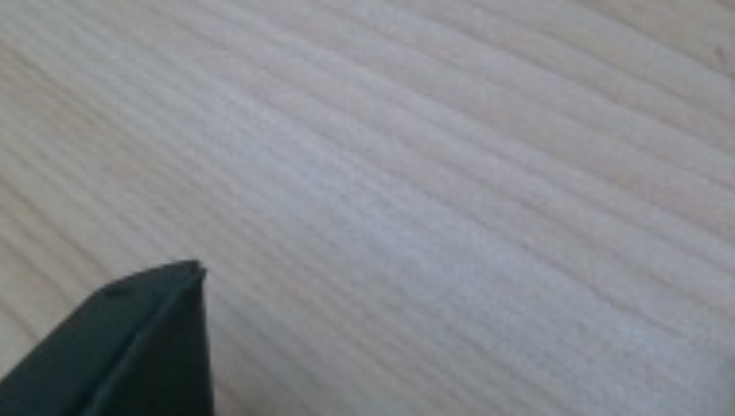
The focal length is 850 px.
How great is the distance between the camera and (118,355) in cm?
7.3

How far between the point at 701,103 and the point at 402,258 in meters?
0.05

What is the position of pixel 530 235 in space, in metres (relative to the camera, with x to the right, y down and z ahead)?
(0.023, 0.004, 0.116)

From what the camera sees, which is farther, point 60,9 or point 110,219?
point 60,9

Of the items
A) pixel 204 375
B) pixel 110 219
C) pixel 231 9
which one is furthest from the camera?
pixel 231 9

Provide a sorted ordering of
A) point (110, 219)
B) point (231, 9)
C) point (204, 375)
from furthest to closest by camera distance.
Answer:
1. point (231, 9)
2. point (110, 219)
3. point (204, 375)

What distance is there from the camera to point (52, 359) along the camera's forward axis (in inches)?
2.83

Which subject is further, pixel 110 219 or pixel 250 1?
pixel 250 1

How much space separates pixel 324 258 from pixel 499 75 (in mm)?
41

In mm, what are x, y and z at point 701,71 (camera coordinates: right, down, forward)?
(52, -21, 129)

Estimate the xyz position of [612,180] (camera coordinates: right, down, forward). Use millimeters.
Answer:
(36, -4, 120)

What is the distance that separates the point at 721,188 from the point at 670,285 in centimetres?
1.8

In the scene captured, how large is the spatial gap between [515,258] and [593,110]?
0.03 metres

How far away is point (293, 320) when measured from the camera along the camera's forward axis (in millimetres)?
111

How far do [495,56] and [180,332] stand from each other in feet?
0.24

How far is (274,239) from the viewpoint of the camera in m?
0.12

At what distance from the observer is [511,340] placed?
10.8 cm

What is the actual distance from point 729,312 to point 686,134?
0.03 m

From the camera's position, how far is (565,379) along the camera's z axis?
10.4 cm

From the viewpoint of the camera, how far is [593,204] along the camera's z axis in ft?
0.39

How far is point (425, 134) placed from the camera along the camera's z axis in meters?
0.13

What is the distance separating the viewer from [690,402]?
101 millimetres

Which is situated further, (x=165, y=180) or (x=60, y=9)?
(x=60, y=9)
